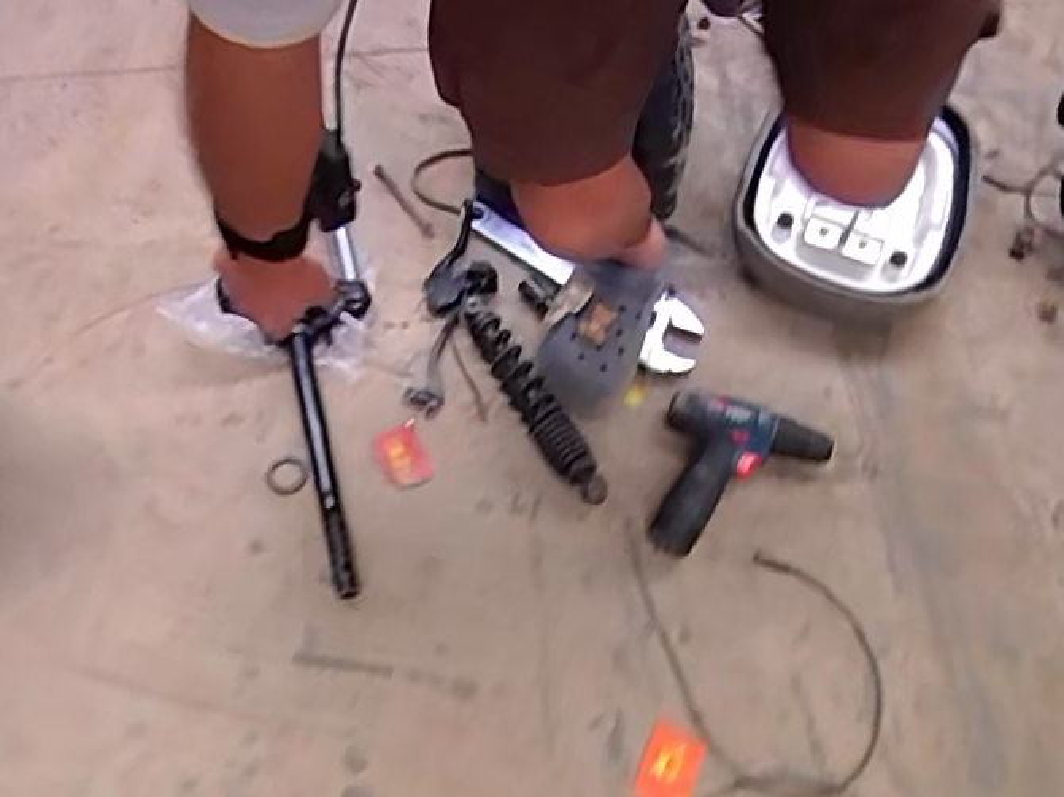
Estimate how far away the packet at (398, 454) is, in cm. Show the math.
Opposite edges: (390, 428), (413, 487)
Actual span: about 7.0 cm
Apparent span = sqrt((413 - 390)^2 + (487 - 428)^2) = 63 px
Focal length: about 900 px
Depth = focal length * actual span / apparent span = 900 * 7.0 / 63 = 100.0 cm
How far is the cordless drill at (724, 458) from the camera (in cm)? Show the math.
Opposite edges: (651, 541), (832, 440)
Actual span: about 22.1 cm
Apparent span = sqrt((832 - 651)^2 + (541 - 440)^2) = 207 px
Depth = focal length * actual span / apparent span = 900 * 22.1 / 207 = 96.1 cm
